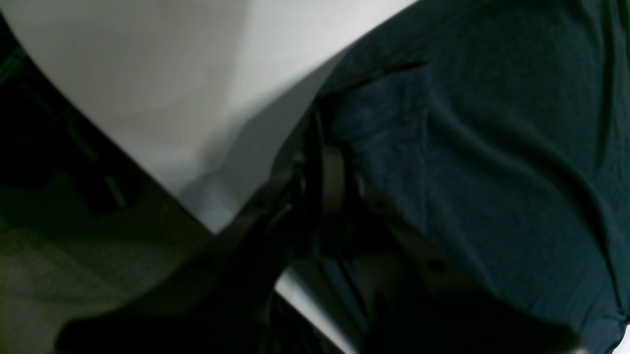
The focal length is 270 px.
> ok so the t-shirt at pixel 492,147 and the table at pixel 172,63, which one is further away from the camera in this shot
The t-shirt.
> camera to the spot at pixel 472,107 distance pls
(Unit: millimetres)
154 mm.
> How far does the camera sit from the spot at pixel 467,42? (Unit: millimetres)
149 mm.
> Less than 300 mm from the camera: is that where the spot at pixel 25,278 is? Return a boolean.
False
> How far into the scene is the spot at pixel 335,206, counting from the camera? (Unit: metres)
0.099 m.
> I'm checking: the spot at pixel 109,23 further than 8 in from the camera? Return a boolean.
False
